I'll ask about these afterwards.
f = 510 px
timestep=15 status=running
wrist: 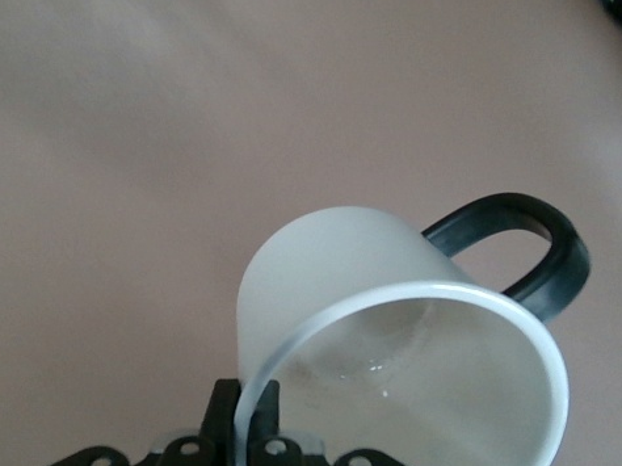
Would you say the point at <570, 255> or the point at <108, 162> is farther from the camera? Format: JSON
{"value": "point at <108, 162>"}

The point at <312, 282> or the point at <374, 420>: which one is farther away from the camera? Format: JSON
{"value": "point at <374, 420>"}

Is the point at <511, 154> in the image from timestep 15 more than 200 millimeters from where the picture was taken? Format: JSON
{"value": true}

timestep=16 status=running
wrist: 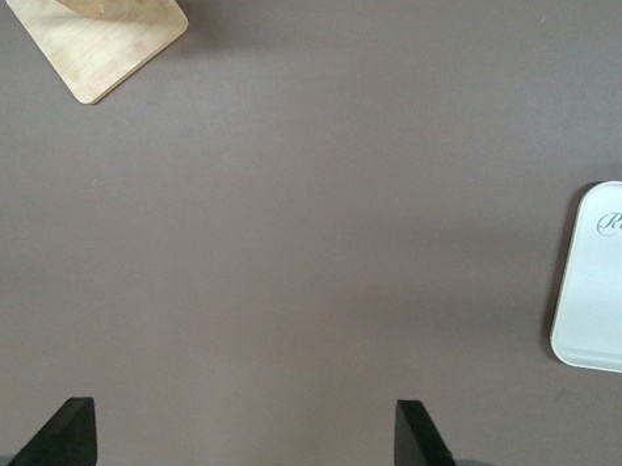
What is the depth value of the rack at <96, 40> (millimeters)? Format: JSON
{"value_mm": 573}

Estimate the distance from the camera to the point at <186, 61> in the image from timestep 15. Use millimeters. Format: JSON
{"value_mm": 405}

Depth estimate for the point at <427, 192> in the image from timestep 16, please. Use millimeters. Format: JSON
{"value_mm": 605}

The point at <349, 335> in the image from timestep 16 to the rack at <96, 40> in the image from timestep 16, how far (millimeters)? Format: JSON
{"value_mm": 462}

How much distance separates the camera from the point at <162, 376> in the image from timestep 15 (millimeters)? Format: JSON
{"value_mm": 448}

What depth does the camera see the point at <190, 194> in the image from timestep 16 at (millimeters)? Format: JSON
{"value_mm": 607}

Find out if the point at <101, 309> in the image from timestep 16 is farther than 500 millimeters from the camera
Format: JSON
{"value": true}

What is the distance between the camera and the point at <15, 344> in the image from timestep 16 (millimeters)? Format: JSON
{"value_mm": 638}

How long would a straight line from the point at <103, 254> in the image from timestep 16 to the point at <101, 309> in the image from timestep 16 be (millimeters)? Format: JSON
{"value_mm": 72}

